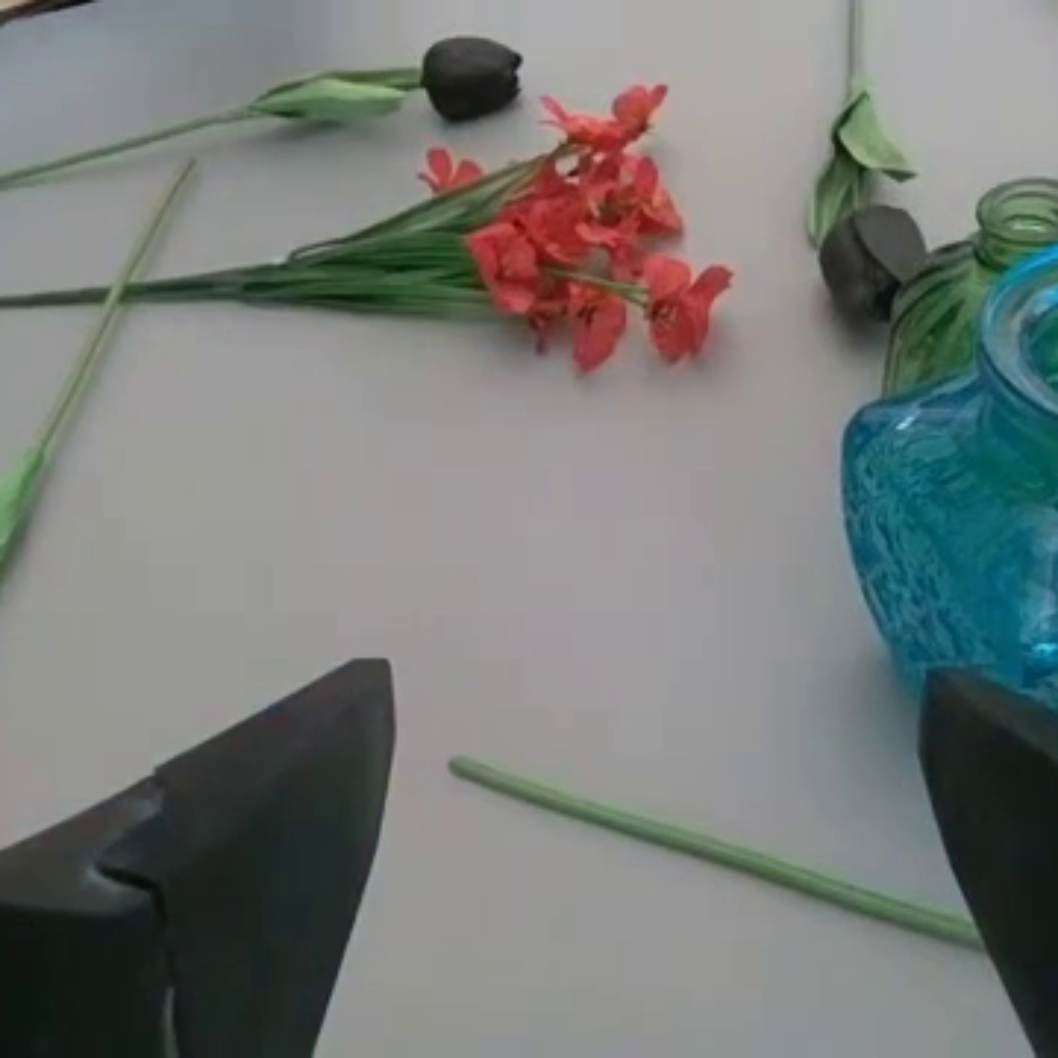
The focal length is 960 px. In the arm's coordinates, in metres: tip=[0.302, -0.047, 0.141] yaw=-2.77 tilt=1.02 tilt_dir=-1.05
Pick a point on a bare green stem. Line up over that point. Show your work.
Bare green stem: pixel (721, 853)
Spot straight below the gripper: (765, 981)
Gap right in the picture ≈ -0.009 m
Gap up in the picture ≈ 0.030 m
Picture right, in the arm's axes = (cos(yaw), sin(yaw)) = (cos(-2.77), sin(-2.77)) = (-0.932, -0.363)
Picture up, in the arm's axes = (-sin(yaw), cos(yaw)) = (0.363, -0.932)
Move = gap right × picture right + gap up × picture up = -0.009 × (-0.932, -0.363) + 0.030 × (0.363, -0.932) = (0.019, -0.025) m
Goal = tip + move = (0.302, -0.047) + (0.019, -0.025) = (0.321, -0.072) m
Distance to move = √(0.019² + (-0.025)²) = 0.031 m
Lined up already (within 0.02 m)? 0.031 ≥ 0.02, so no
